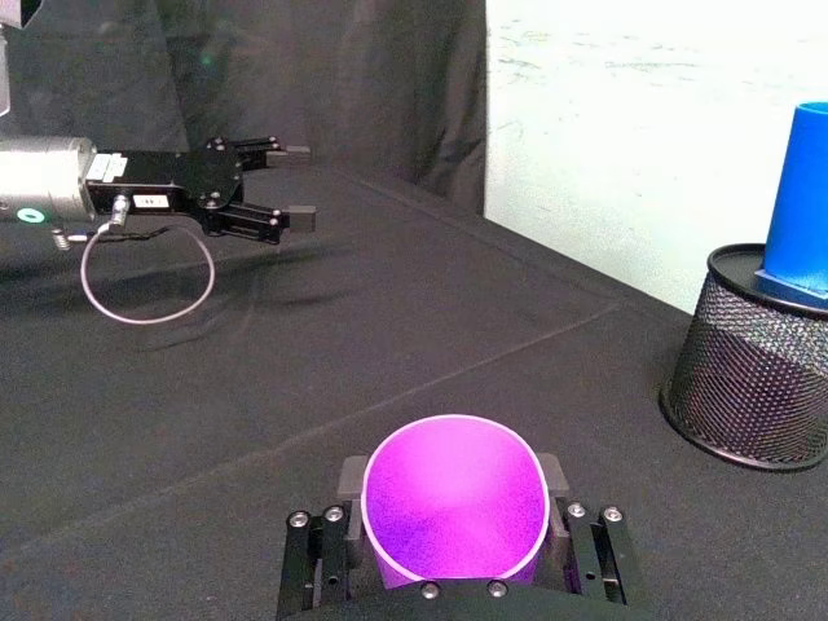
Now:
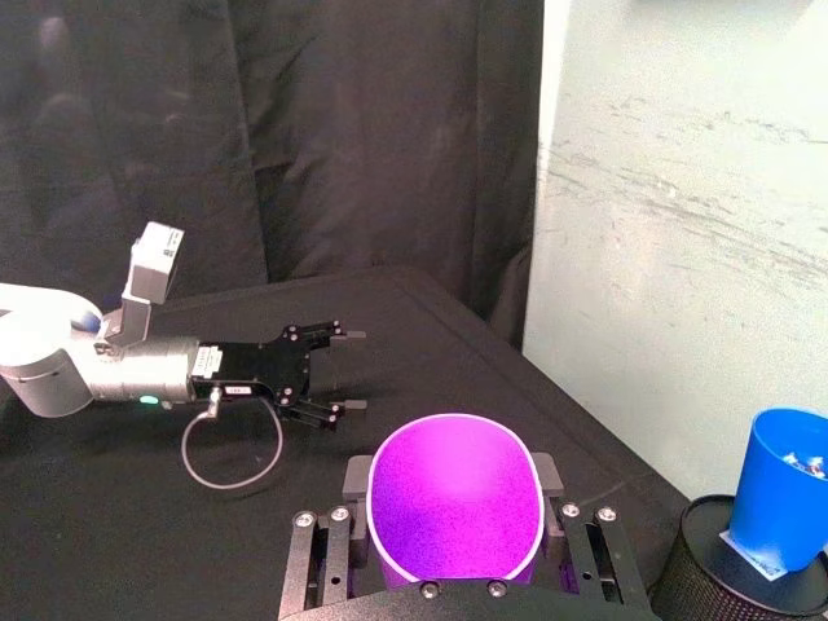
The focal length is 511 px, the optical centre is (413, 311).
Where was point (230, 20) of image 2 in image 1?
out of view
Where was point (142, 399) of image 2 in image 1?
[21, 214]
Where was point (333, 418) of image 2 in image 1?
[274, 222]
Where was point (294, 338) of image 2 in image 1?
[220, 148]
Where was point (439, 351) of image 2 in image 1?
[395, 220]
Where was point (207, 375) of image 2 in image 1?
[107, 179]
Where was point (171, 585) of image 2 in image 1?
[74, 431]
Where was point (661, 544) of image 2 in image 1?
[668, 349]
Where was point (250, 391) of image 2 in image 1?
[167, 202]
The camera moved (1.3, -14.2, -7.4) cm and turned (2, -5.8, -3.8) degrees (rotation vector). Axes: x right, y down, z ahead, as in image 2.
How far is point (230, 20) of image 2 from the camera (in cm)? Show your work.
Match in image 1: out of view, so can't triangulate
Estimated depth ≈ 69.3 cm
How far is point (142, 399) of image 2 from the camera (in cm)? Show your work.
Match in image 1: (21, 214)
Lens distortion: small
With the camera's turn undone = (21, 214) rotated by (-2, 5.8, 3.8) degrees = (106, 216)
Parallax in y = 216 - 399 = -183 px
Pixels from centre = 216 - 311 = -95 px
Depth = (focal length · move down - pixels from centre · move ahead) / parallax = (511 · (-14.2) - (-95) · (-7.4)) / (-183) = (-7256.2 - 703) / (-183) = -7959.2 / (-183) = 43.5 cm
